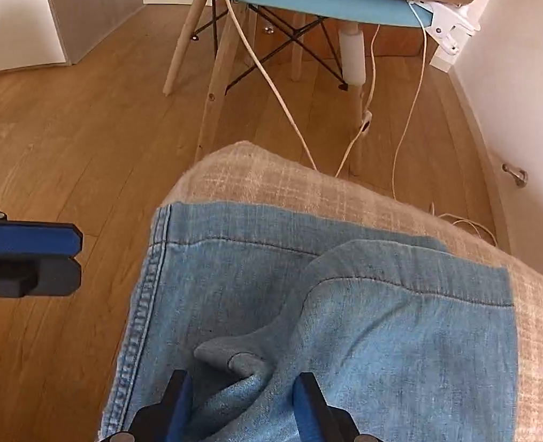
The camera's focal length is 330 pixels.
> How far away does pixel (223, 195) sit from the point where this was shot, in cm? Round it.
roughly 21cm
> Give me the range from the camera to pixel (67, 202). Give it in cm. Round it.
roughly 62cm
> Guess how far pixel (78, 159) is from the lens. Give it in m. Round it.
roughly 0.68m
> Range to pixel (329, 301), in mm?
roughly 143mm
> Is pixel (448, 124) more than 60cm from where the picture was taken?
yes
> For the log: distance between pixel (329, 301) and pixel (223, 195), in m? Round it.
roughly 0.10m
